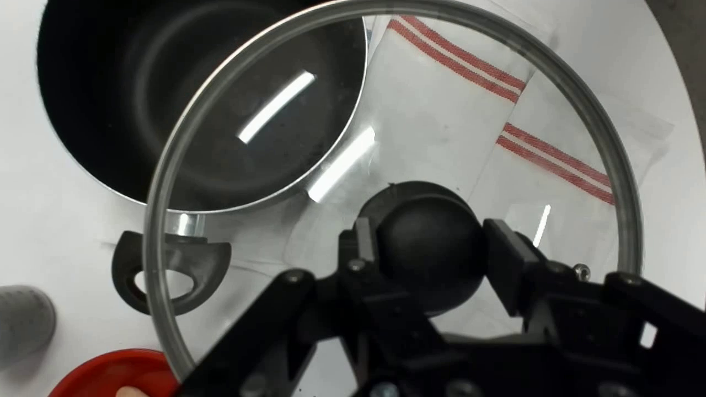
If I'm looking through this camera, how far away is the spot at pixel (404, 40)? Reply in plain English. The camera is 41.4 cm from the spot at pixel (404, 40).
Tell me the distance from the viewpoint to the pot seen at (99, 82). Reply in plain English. It's 36.2 cm away.
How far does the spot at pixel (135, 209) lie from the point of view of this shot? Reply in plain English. 40.0 cm.
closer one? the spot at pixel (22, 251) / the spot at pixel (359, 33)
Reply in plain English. The spot at pixel (359, 33) is nearer.
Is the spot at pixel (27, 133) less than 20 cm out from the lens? No.
